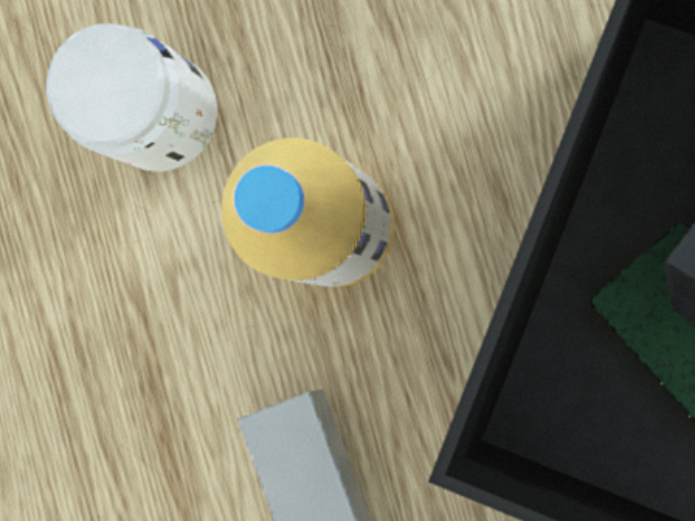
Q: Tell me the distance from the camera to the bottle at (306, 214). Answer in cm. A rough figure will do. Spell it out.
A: Seventy-two centimetres.
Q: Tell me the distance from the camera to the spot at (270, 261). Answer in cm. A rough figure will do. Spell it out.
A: Seventy-four centimetres.
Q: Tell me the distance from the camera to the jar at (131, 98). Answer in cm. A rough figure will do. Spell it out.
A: Seventy-nine centimetres.
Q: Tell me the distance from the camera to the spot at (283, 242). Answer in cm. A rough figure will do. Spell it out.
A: Seventy-three centimetres.
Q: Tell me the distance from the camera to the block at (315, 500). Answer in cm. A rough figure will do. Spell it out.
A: Eighty-four centimetres.
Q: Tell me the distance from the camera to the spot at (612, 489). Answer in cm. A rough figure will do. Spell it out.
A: Eighty-five centimetres.
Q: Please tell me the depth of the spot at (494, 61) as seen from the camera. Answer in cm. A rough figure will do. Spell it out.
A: Eighty-seven centimetres.
